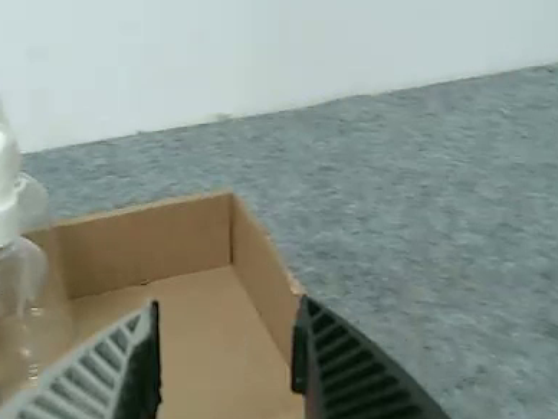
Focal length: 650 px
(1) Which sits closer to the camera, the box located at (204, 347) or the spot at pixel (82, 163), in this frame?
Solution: The box located at (204, 347)
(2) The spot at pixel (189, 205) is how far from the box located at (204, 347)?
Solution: 7.9cm
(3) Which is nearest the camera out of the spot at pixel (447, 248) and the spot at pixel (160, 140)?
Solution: The spot at pixel (447, 248)
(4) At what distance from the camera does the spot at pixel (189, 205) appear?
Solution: 36.3cm
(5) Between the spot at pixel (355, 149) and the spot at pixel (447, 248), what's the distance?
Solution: 12.0cm
